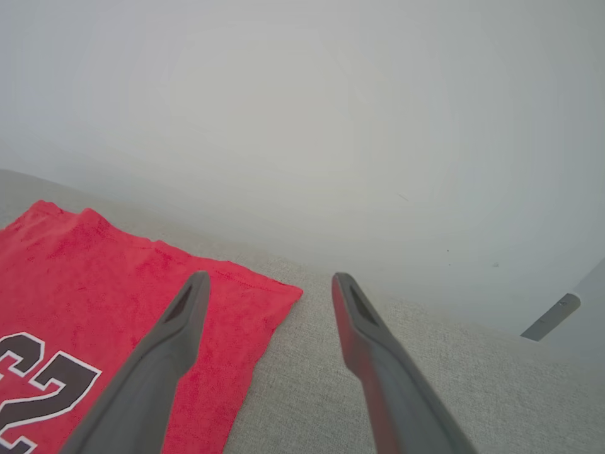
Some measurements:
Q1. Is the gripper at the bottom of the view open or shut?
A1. The gripper is open, with a clear gap between its fingers.

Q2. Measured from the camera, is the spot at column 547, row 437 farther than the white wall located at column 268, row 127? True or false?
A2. false

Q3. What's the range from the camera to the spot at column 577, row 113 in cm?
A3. 34.9 centimetres

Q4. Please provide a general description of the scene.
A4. A red piece of fabric with dark, white-outlined numbering lies on a grey textured surface at the left. A plain pale wall rises behind it, and a small grey elongated object is near the right edge. Gripper fingers extend into the view from the bottom.

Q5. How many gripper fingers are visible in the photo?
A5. Two fingers.

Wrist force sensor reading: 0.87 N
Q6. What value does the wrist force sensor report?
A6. 0.87 N

